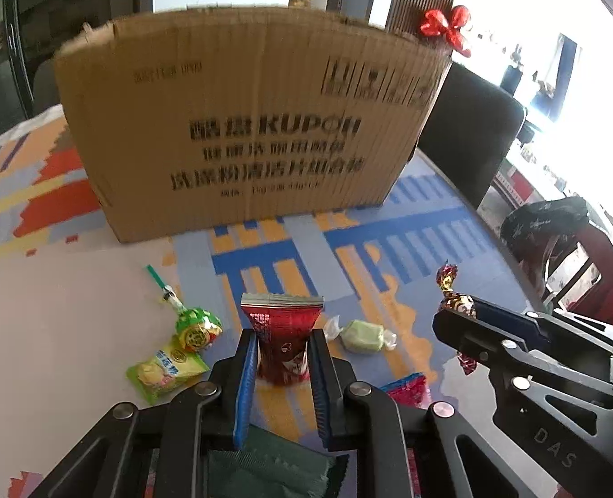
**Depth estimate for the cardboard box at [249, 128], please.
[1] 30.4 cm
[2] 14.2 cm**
2

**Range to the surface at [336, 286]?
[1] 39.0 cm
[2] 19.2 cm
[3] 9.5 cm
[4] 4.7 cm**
2

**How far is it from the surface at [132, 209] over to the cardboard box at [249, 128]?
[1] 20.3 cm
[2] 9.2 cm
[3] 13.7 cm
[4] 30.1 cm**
2

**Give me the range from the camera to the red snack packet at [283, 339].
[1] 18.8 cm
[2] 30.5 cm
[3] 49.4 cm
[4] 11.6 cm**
4

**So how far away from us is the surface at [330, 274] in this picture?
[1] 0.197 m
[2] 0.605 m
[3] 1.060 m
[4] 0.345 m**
1

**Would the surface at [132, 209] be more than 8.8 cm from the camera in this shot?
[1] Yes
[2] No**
1

